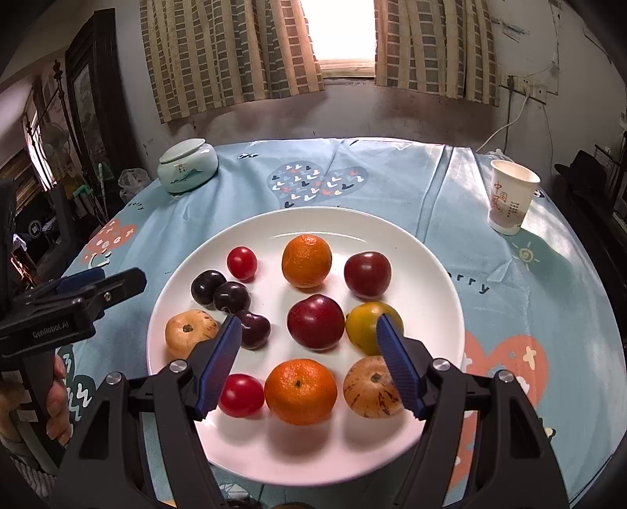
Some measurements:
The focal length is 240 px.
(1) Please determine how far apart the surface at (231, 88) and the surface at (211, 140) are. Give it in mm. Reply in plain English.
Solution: Taking depth into account, the surface at (231, 88) and the surface at (211, 140) are 381mm apart.
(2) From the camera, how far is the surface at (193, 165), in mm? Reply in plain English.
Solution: From the lens, the surface at (193, 165) is about 411mm away.
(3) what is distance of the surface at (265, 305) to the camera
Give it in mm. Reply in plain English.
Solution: The camera sees the surface at (265, 305) at a depth of 213mm.
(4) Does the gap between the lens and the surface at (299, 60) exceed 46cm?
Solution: yes
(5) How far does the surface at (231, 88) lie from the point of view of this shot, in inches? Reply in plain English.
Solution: The surface at (231, 88) sits 30.0in from the camera.
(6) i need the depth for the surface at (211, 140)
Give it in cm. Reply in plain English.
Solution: The range from the camera to the surface at (211, 140) is 108.1cm.
